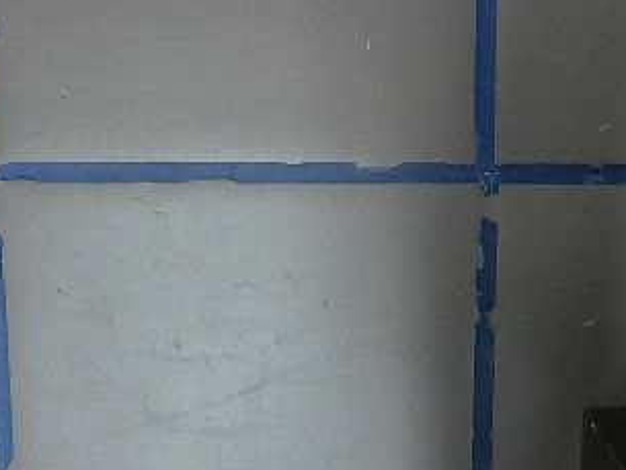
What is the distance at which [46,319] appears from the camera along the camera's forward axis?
1.573 ft

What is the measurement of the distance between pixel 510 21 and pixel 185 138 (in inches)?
6.46

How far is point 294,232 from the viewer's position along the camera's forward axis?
0.465m

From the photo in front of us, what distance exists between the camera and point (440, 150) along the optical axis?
454 mm

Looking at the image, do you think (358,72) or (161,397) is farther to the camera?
(161,397)

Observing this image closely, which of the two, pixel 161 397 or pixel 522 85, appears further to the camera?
pixel 161 397

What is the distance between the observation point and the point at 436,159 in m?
0.455

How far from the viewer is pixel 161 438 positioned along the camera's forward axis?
0.485 metres

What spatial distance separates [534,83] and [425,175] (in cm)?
6.8

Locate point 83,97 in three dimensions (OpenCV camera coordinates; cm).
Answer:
(-10.9, -6.6, 46.1)

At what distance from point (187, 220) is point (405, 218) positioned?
0.347 ft

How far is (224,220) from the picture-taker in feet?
1.529

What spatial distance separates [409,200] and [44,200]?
17.7 cm

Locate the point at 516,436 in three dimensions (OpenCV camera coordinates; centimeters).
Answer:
(10.2, 10.1, 47.4)

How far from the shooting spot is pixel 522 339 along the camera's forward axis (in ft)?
1.529

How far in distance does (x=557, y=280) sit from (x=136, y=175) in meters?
0.211

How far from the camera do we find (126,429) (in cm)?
48.6

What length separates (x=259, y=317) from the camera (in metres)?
0.473

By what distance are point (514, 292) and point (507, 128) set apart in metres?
0.081

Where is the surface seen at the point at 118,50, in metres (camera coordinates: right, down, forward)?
(-0.092, -0.088, 0.457)
